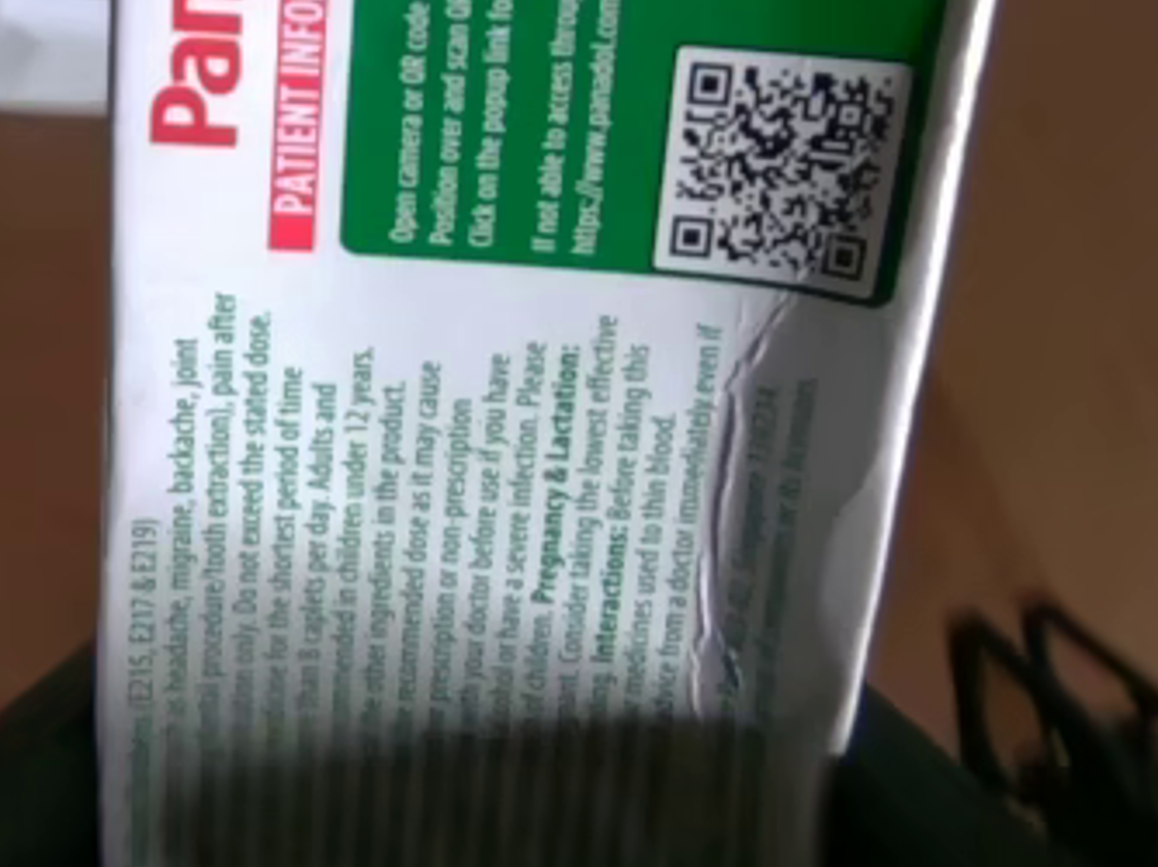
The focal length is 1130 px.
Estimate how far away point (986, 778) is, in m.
0.45
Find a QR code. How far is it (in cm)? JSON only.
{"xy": [781, 164], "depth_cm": 6.3}
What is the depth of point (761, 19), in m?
0.06
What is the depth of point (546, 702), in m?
0.07
